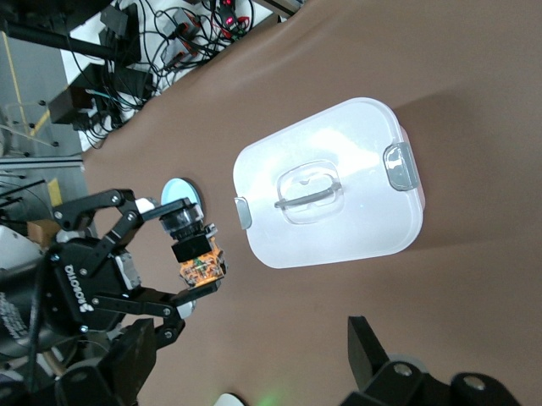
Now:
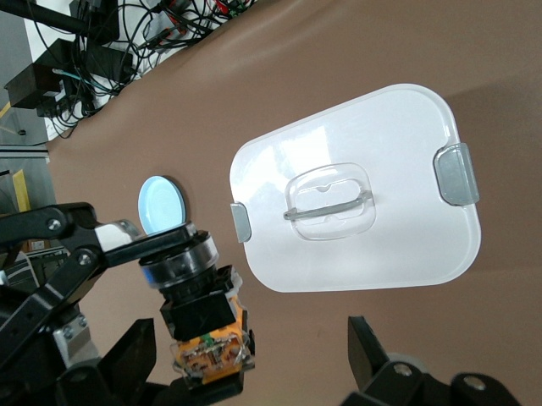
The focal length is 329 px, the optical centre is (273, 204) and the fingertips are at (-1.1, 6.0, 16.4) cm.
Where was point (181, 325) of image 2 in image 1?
[182, 253]
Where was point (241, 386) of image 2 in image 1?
[217, 288]
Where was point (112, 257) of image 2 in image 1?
[144, 216]
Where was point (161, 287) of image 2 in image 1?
[171, 231]
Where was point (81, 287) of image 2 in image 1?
[129, 234]
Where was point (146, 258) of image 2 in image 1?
[163, 216]
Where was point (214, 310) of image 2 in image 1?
[200, 244]
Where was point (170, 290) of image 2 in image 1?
[175, 233]
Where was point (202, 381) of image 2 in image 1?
[195, 284]
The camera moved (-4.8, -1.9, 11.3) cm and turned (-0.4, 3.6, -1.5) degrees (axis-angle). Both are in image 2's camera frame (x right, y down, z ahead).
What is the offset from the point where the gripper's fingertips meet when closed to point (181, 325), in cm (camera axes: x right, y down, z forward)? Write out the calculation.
Same point in image 1: (182, 253)
Lens distortion: small
Corrected for the turn = (182, 253) rotated by (0.4, -3.6, 1.5) degrees = (158, 249)
Shift in y = 249 - 325 = -76 px
Pixels from centre = 249 - 204 = 45 px
Depth = (focal length * move down - pixels from centre * move ahead) / shift = (329 * (-1.9) - 45 * 11.3) / (-76) = (-625.1 - 508.5) / (-76) = -1133.6 / (-76) = 14.9 cm
Right of the camera = (x - centre x) * depth / focal length = (181 - 273) * 14.9 / 329 = -4.2 cm
Down from the camera = (y - centre y) * depth / focal length = (325 - 204) * 14.9 / 329 = 5.5 cm
From the fingertips = (right, down, depth) - fingertips = (-4.2, 5.5, 14.9) - (-1.1, 6.0, 16.4) = (-3.1, -0.5, -1.5) cm
Between the fingers? maybe
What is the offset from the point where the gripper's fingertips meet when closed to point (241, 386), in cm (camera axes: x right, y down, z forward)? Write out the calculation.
Same point in image 1: (217, 288)
Lens distortion: small
Corrected for the turn = (217, 288) rotated by (0.4, -3.6, 1.5) degrees = (193, 285)
Shift in y = 285 - 386 = -101 px
Pixels from centre = 285 - 204 = 81 px
Depth = (focal length * move down - pixels from centre * move ahead) / shift = (329 * (-1.9) - 81 * 11.3) / (-101) = (-625.1 - 915.3) / (-101) = -1540.4 / (-101) = 15.3 cm
Right of the camera = (x - centre x) * depth / focal length = (241 - 273) * 15.3 / 329 = -1.5 cm
Down from the camera = (y - centre y) * depth / focal length = (386 - 204) * 15.3 / 329 = 8.5 cm
From the fingertips = (right, down, depth) - fingertips = (-1.5, 8.5, 15.3) - (-1.1, 6.0, 16.4) = (-0.4, 2.5, -1.1) cm
Between the fingers? no
